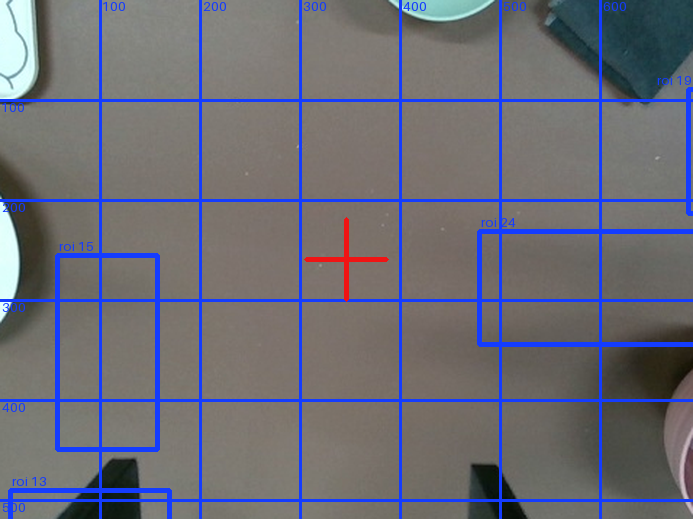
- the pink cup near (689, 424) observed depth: 469 mm
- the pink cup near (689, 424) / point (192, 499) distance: 495 mm
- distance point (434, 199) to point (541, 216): 99 mm
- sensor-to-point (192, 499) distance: 605 mm
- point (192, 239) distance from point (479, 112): 282 mm
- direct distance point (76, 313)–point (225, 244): 169 mm
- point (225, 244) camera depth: 524 mm
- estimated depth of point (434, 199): 507 mm
